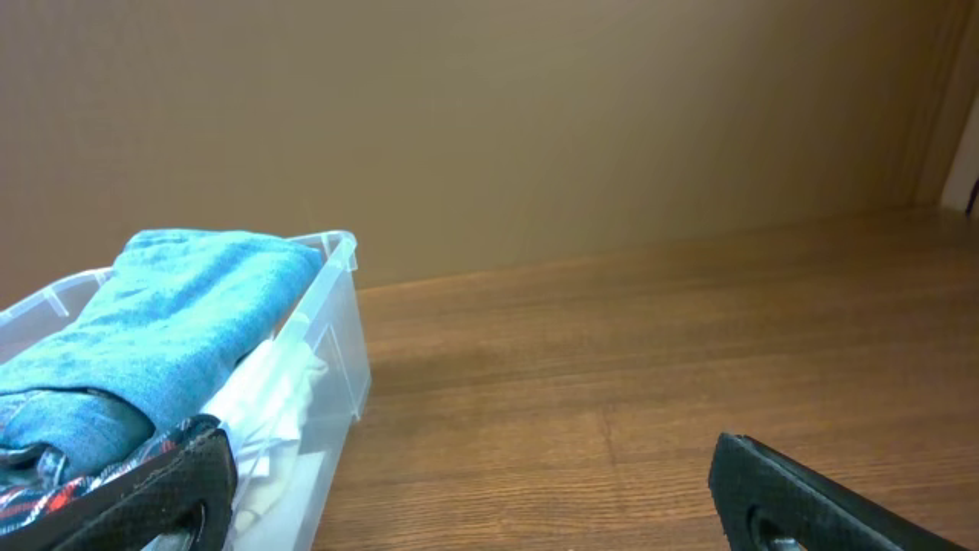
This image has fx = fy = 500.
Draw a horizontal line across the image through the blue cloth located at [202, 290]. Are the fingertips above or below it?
Below.
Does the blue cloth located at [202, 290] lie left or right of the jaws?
Left.
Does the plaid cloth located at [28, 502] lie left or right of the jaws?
Left.
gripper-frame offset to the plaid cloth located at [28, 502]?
201 mm left, 110 mm down, 82 mm forward.
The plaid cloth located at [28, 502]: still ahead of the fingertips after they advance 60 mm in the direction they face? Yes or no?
Yes.
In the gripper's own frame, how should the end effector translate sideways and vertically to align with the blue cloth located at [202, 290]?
208 mm left, 90 mm down.
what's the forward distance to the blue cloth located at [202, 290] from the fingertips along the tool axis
250 mm.
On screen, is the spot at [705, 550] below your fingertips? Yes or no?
Yes.
